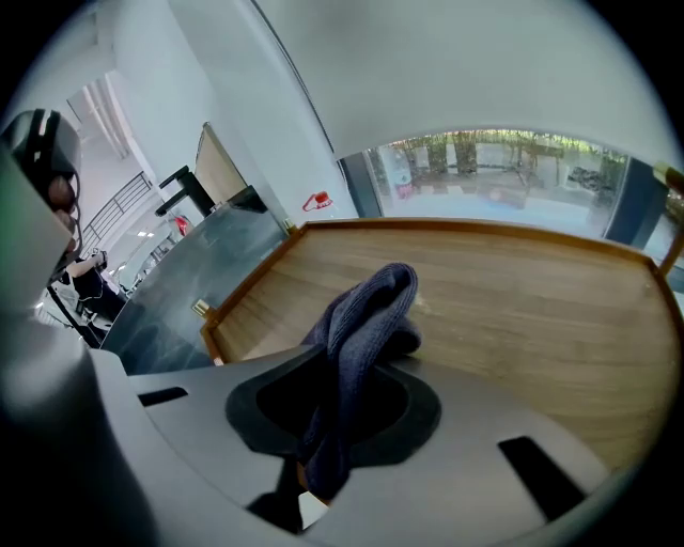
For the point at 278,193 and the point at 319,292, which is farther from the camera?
the point at 278,193

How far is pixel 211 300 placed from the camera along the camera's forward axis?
0.25 metres

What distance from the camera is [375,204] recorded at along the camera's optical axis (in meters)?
0.59

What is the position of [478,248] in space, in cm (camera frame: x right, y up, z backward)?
(16.0, 2.2, -15.2)

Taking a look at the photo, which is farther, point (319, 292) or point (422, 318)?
point (319, 292)

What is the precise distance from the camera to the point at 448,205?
565mm

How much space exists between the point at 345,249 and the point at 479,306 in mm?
184

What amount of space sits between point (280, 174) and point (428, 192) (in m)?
0.62

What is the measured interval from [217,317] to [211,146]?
40.3 centimetres

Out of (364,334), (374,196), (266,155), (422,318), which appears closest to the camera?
(364,334)

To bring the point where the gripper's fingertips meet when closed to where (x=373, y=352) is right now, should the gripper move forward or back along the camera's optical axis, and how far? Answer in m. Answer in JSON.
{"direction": "back", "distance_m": 0.025}

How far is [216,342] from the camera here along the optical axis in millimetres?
188

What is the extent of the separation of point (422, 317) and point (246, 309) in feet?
0.78

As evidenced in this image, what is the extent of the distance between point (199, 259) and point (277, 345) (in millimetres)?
212

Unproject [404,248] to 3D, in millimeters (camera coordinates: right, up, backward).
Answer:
(83, 24, -199)

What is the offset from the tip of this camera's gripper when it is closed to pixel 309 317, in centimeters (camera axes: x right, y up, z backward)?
(-2.9, -0.5, -6.9)

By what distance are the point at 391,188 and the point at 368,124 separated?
0.42 metres

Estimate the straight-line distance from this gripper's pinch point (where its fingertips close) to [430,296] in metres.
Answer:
0.10

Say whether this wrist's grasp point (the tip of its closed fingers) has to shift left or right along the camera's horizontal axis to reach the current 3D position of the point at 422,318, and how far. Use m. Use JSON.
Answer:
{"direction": "right", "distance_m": 0.080}

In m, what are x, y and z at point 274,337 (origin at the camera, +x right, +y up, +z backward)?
(-0.078, -0.082, -0.171)

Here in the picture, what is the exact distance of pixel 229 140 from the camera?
253 millimetres

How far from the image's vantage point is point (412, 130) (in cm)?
25.6

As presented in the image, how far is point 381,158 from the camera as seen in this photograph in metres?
0.57

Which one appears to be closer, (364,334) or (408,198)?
(364,334)

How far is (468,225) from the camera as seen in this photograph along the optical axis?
17.0 cm

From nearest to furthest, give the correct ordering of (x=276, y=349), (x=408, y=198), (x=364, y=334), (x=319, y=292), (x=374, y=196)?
(x=364, y=334) → (x=276, y=349) → (x=319, y=292) → (x=374, y=196) → (x=408, y=198)

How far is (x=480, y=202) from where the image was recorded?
0.51m
